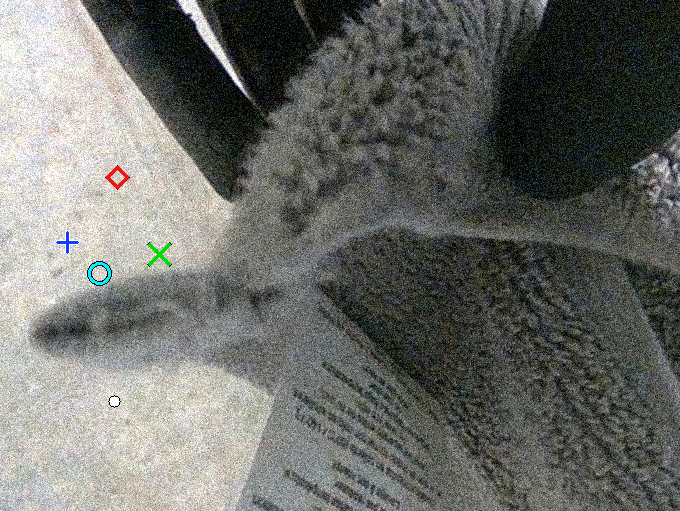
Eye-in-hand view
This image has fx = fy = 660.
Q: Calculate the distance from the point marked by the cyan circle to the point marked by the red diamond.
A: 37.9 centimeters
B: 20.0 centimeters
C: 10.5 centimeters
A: C: 10.5 centimeters
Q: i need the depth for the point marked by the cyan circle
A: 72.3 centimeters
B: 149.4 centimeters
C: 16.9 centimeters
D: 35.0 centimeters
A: A: 72.3 centimeters
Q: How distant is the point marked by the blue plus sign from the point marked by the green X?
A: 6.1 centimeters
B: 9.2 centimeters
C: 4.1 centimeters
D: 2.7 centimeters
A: B: 9.2 centimeters
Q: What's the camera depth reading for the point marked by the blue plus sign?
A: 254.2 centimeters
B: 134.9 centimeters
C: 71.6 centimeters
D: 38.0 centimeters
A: C: 71.6 centimeters
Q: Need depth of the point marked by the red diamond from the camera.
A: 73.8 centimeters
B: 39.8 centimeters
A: A: 73.8 centimeters
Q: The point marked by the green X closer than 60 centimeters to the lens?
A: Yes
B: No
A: B: No
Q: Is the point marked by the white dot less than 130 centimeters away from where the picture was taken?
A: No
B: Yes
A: B: Yes
